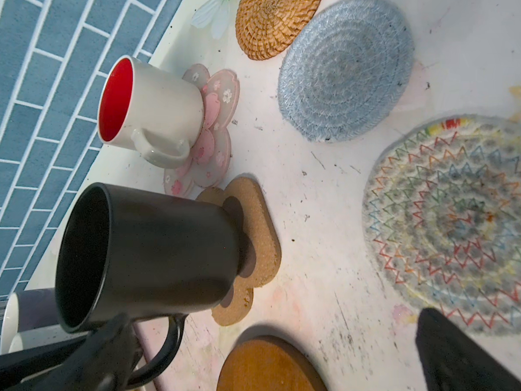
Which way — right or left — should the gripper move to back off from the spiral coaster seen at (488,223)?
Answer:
left
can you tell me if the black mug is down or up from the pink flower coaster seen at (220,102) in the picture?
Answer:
down
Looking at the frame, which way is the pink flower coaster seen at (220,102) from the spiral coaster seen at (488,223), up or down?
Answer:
up
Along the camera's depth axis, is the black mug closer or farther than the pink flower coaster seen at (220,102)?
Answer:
closer
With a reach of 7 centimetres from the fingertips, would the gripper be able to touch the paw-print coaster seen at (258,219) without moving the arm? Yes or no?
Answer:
no
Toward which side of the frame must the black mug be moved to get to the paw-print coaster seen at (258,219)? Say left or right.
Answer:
right
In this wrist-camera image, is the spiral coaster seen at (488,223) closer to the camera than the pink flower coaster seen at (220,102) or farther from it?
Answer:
closer
